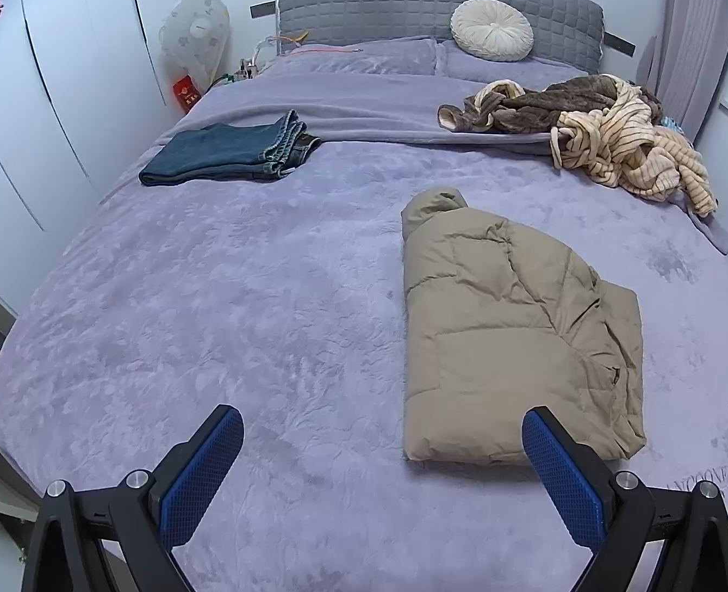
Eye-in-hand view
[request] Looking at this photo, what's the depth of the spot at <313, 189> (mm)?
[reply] 636 millimeters.
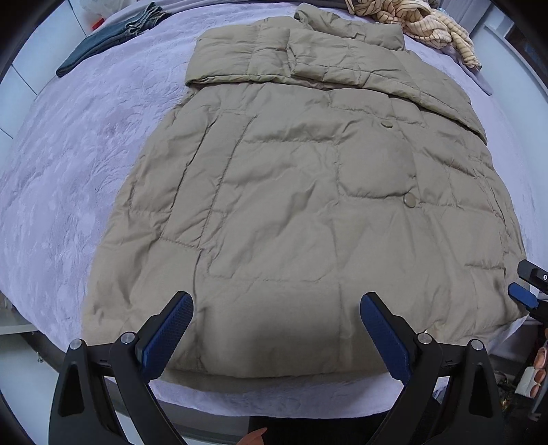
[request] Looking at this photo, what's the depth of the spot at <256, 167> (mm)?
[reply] 186 millimeters.
